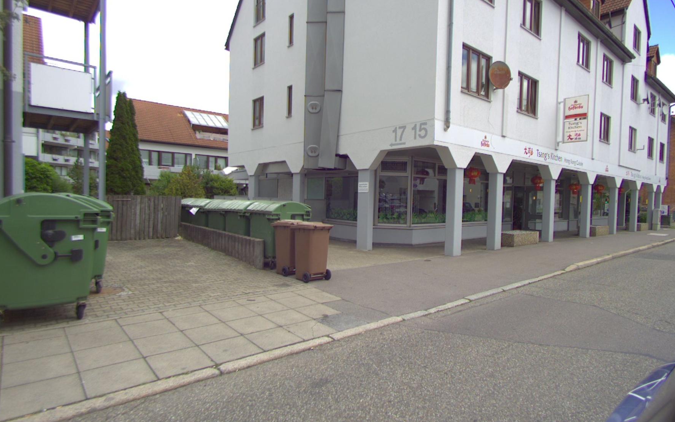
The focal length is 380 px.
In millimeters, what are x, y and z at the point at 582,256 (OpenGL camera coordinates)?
(6967, -1238, -10835)

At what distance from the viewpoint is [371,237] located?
39.1 feet

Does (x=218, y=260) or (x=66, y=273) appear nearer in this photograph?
(x=66, y=273)

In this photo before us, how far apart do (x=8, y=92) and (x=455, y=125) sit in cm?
936

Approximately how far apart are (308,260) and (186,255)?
11.7 ft

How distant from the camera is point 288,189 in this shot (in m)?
18.1

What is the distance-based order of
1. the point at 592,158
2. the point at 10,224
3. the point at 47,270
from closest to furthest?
the point at 10,224 < the point at 47,270 < the point at 592,158

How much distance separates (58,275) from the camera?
4254mm

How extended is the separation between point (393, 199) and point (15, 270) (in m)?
14.7

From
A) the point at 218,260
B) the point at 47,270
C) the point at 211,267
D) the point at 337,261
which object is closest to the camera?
the point at 47,270

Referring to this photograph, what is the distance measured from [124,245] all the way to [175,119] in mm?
29541

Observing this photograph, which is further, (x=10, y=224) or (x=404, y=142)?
(x=404, y=142)

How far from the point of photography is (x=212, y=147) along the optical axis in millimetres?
35521

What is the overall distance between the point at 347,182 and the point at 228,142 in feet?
22.2

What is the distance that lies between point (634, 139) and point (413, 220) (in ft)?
56.1

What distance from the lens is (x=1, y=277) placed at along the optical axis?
3.96 m

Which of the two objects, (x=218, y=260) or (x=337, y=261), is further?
(x=337, y=261)

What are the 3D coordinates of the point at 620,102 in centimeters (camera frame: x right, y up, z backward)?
(1469, 543, -1966)

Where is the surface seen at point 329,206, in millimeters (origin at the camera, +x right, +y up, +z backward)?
(-377, 184, -17682)

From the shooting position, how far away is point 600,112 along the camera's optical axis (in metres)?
17.8

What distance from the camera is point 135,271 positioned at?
7203 millimetres

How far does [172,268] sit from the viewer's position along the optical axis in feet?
24.7

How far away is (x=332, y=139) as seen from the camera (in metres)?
12.7
